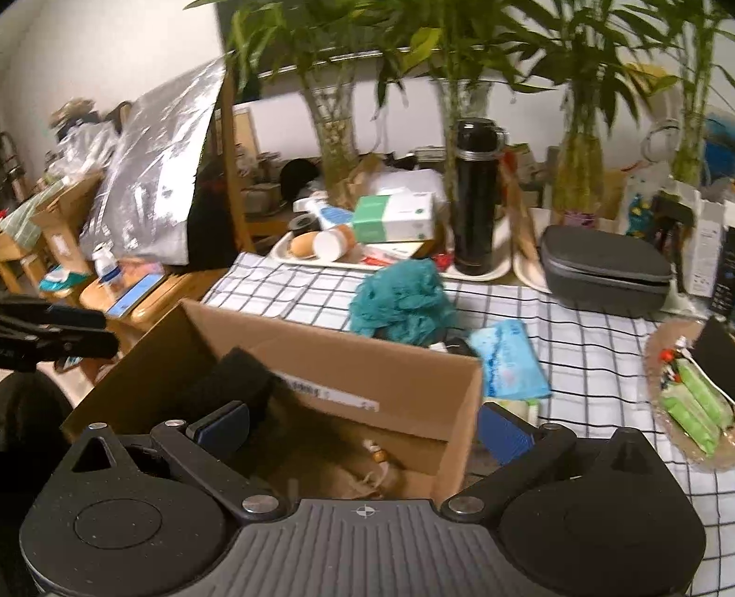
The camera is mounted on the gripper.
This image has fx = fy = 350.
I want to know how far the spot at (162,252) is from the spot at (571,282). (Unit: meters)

~0.797 m

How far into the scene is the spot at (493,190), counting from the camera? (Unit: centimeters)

~45.8 cm

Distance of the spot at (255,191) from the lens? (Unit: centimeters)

~107.4 cm

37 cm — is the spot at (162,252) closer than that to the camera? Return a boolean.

false

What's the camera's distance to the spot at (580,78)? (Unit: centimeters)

~41.7 cm

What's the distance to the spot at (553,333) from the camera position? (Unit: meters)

~0.416 m

